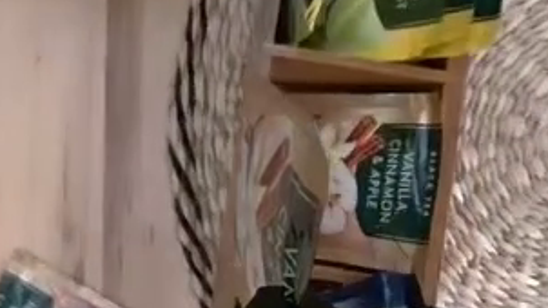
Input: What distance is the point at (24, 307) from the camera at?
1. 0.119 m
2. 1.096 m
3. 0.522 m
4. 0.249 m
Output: 4. 0.249 m
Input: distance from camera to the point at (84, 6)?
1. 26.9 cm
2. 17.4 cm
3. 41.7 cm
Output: 1. 26.9 cm
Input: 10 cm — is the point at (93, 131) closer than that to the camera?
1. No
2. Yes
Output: 1. No
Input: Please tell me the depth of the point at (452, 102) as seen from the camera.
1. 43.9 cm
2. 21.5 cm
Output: 2. 21.5 cm
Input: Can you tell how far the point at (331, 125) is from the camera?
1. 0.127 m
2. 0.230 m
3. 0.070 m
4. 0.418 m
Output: 2. 0.230 m
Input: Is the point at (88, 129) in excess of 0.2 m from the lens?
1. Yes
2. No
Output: 1. Yes
